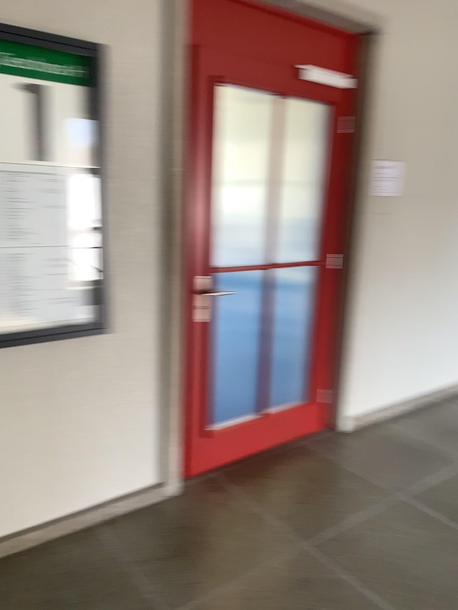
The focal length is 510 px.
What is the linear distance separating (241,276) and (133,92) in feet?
3.45

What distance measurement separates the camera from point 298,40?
8.77ft

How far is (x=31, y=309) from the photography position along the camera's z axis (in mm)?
1993

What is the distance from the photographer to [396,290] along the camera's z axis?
3.46 metres

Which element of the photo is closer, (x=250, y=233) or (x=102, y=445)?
(x=102, y=445)

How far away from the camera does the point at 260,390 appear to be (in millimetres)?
2959

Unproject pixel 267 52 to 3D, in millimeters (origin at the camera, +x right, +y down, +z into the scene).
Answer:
(186, -1258, 2555)

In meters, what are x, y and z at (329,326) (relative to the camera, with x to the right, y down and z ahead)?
(0.62, 0.15, 3.19)

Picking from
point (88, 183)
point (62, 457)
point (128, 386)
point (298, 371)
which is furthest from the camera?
point (298, 371)

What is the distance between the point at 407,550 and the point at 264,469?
2.79ft

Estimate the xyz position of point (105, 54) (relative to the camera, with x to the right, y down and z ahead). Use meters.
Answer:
(-0.49, -0.97, 1.99)

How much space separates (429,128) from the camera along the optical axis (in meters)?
3.22

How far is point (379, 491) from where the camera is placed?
2627mm

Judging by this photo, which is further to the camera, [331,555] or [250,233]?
[250,233]

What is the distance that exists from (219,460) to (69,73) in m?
2.02

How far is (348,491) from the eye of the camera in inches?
103

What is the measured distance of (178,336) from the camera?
2.47m

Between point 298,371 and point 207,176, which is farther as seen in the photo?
point 298,371

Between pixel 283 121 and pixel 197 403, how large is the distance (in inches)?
60.9

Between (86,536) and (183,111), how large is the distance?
1.92 meters

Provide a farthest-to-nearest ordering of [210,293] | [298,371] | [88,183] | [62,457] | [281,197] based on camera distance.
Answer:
1. [298,371]
2. [281,197]
3. [210,293]
4. [62,457]
5. [88,183]

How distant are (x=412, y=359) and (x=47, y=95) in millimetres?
2963

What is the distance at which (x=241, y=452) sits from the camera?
9.56ft
